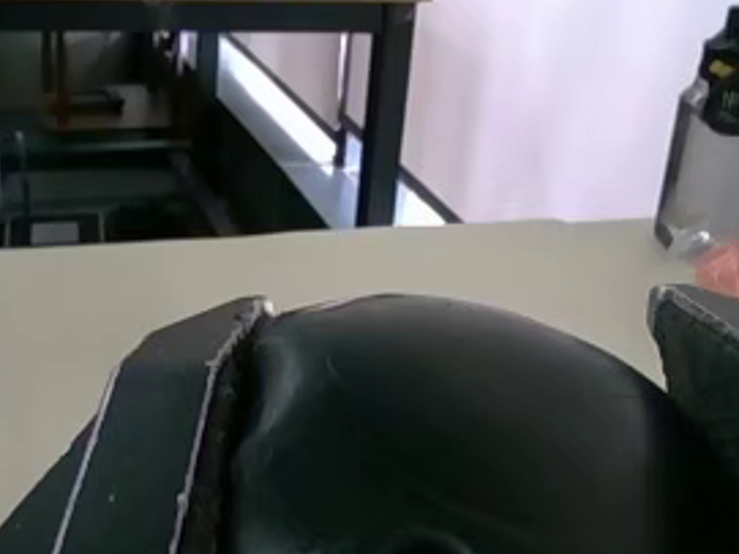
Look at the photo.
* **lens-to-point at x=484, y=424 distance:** 7.2 centimetres
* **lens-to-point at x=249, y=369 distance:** 8.2 centimetres
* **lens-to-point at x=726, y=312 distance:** 8.2 centimetres
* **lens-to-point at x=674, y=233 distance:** 86.3 centimetres
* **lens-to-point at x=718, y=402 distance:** 7.9 centimetres
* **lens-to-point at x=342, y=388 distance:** 7.5 centimetres
